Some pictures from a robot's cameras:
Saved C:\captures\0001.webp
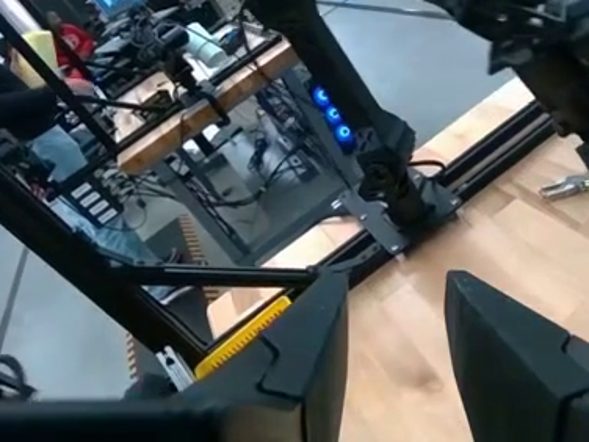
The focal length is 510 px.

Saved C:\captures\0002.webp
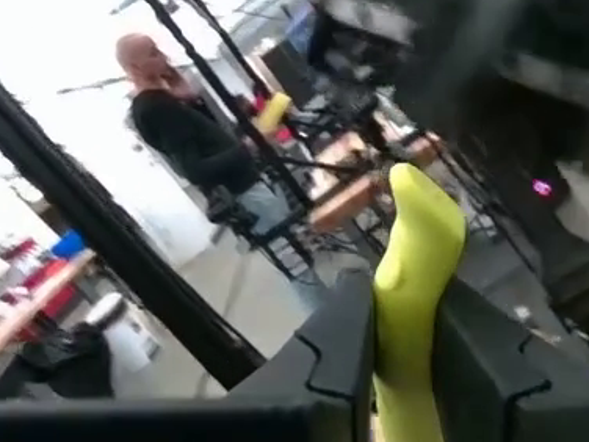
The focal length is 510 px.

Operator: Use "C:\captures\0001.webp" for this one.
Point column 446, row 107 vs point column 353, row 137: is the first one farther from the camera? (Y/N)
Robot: Y
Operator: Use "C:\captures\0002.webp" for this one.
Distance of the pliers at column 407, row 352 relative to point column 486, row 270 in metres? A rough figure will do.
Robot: 2.1 m
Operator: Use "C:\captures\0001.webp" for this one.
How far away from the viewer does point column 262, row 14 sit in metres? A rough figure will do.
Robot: 0.6 m
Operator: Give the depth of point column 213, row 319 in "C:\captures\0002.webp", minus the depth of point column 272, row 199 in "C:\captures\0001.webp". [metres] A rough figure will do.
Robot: -1.8 m
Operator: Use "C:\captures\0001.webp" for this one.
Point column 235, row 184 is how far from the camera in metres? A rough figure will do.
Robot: 2.7 m
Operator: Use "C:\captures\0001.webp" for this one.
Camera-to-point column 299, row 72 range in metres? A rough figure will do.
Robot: 2.5 m
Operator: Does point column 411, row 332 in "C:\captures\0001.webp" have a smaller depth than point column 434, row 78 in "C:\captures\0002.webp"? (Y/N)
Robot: N
